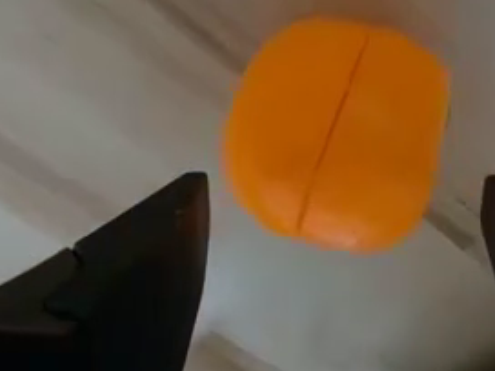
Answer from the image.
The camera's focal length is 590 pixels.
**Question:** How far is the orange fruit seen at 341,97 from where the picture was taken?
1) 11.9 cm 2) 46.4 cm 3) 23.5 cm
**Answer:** 1

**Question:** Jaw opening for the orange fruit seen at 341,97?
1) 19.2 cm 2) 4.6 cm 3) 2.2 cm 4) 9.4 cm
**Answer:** 2

